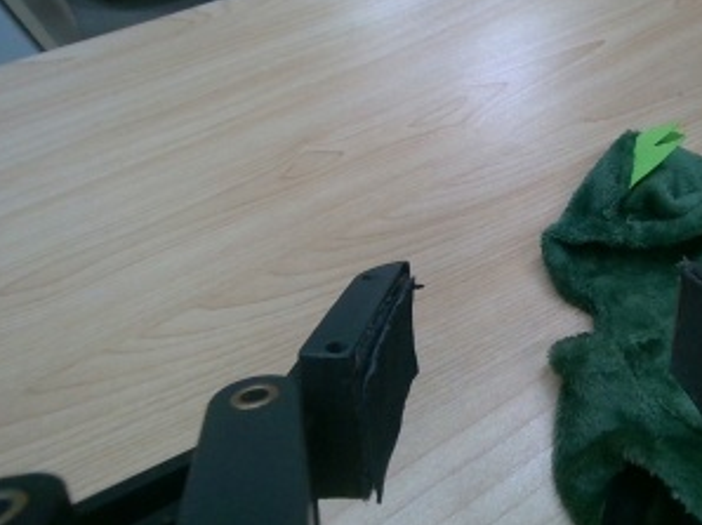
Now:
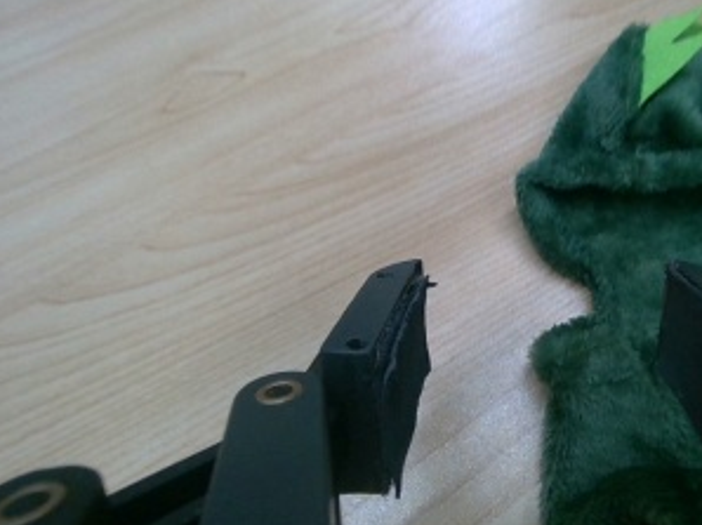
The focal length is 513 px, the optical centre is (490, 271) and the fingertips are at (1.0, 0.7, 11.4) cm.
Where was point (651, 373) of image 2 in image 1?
[635, 368]
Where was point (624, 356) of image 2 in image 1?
[613, 355]
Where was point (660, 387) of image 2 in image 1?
[638, 378]
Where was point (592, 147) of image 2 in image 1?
[596, 215]
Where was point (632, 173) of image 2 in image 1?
[624, 234]
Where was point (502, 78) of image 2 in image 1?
[532, 164]
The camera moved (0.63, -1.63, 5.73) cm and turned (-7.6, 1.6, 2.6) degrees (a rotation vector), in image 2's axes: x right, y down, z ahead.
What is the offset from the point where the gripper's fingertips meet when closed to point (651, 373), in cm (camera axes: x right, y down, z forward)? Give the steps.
Same point in image 1: (635, 368)
Lens distortion: small
Corrected for the turn = (635, 368) rotated by (7.6, -1.6, -2.6) degrees = (620, 292)
Disparity in y = 292 - 373 = -81 px
Pixels from centre = 292 - 271 = 21 px
Depth = (focal length · move down - pixels from centre · move ahead) / disparity = (513 · (-1.63) - 21 · 5.73) / (-81) = (-836.19 - 120.33) / (-81) = -956.52 / (-81) = 11.8 cm
Right of the camera = (x - centre x) · depth / focal length = (651 - 490) · 11.8 / 513 = 3.7 cm
Down from the camera = (y - centre y) · depth / focal length = (373 - 271) · 11.8 / 513 = 2.3 cm
Offset = (right, down, depth) - fingertips = (3.7, 2.3, 11.8) - (1.0, 0.7, 11.4) = (2.7, 1.6, 0.4) cm
Would closing now pinch that exact spot? maybe
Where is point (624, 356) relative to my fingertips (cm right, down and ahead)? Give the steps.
Same point in image 1: (613, 355)
Lens distortion: small
Corrected for the turn = (613, 355) rotated by (7.6, -1.6, -2.6) degrees = (599, 281)
Disparity in y = 281 - 356 = -75 px
Pixels from centre = 281 - 271 = 10 px
Depth = (focal length · move down - pixels from centre · move ahead) / disparity = (513 · (-1.63) - 10 · 5.73) / (-75) = (-836.19 - 57.3) / (-75) = -893.49 / (-75) = 11.9 cm
Right of the camera = (x - centre x) · depth / focal length = (624 - 490) · 11.9 / 513 = 3.1 cm
Down from the camera = (y - centre y) · depth / focal length = (356 - 271) · 11.9 / 513 = 2.0 cm
Offset = (right, down, depth) - fingertips = (3.1, 2.0, 11.9) - (1.0, 0.7, 11.4) = (2.1, 1.3, 0.5) cm
Would closing now pinch that exact spot? maybe
